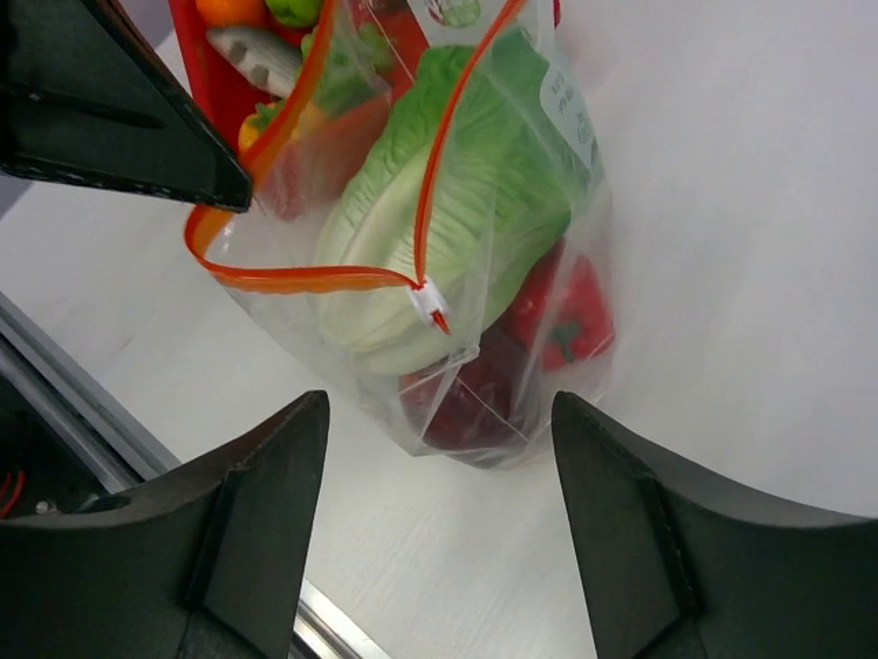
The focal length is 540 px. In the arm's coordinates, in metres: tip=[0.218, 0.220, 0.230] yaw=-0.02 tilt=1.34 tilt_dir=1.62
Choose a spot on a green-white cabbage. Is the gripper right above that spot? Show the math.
Green-white cabbage: at (511, 184)
Where the gripper would land: (538, 513)
Gap right in the picture: about 0.019 m, ignoring height (the point only appears left of the landing spot because of the viewpoint)
Gap up in the picture: about 0.117 m
Picture right, in the arm's axes = (cos(yaw), sin(yaw)) = (cos(-0.02), sin(-0.02)) = (1.000, -0.020)
Picture up, in the arm's axes = (-sin(yaw), cos(yaw)) = (0.020, 1.000)
Move = gap right * picture right + gap up * picture up = 0.019 * (1.000, -0.020) + 0.117 * (0.020, 1.000) = (0.021, 0.117) m
New position = tip + move = (0.218, 0.220) + (0.021, 0.117) = (0.239, 0.337) m
Length of the move = sqrt(0.021^2 + 0.117^2) = 0.119 m
Lined up (within 0.02 m)? 0.119 >= 0.02, so no
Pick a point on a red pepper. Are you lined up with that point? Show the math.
Red pepper: at (580, 332)
Where the gripper would land: (538, 513)
Gap right in the picture: about 0.039 m
Gap up in the picture: about 0.102 m
Picture right, in the arm's axes = (cos(yaw), sin(yaw)) = (cos(-0.02), sin(-0.02)) = (1.000, -0.020)
Picture up, in the arm's axes = (-sin(yaw), cos(yaw)) = (0.020, 1.000)
Move = gap right * picture right + gap up * picture up = 0.039 * (1.000, -0.020) + 0.102 * (0.020, 1.000) = (0.041, 0.101) m
New position = tip + move = (0.218, 0.220) + (0.041, 0.101) = (0.259, 0.321) m
Length of the move = sqrt(0.041^2 + 0.101^2) = 0.109 m
Lined up (within 0.02 m)? 0.109 >= 0.02, so no
